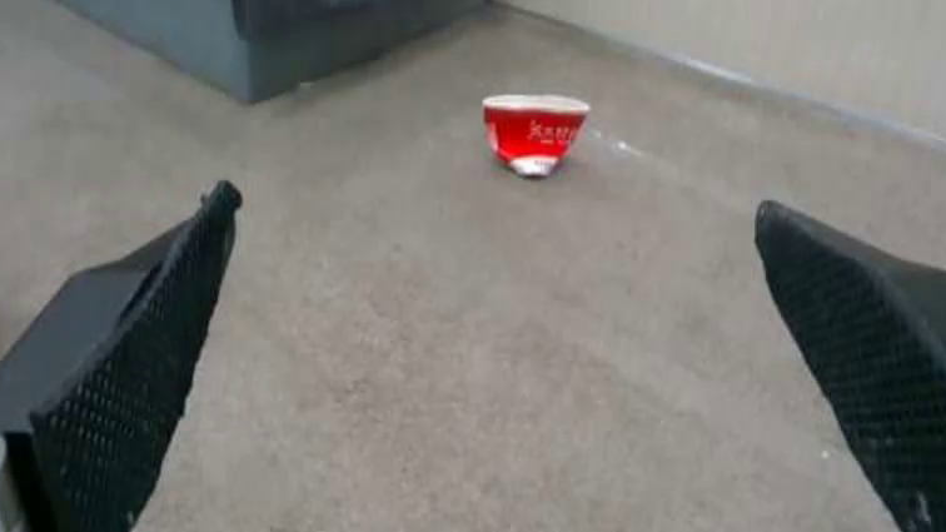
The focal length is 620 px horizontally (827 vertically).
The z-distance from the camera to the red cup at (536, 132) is 36 in.
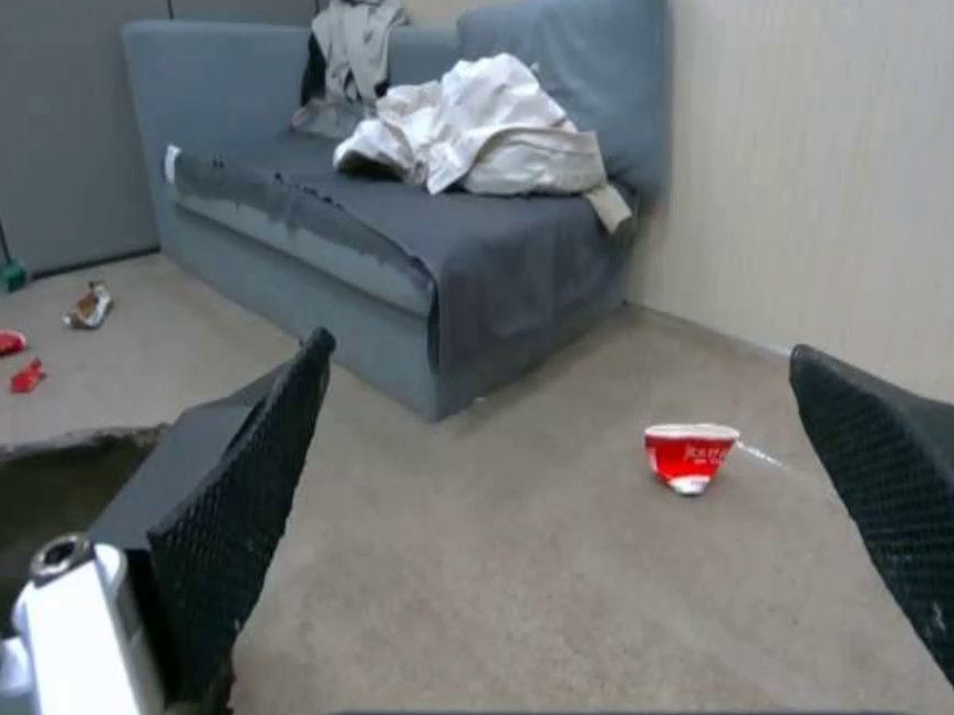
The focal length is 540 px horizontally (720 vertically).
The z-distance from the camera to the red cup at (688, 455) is 36 in.
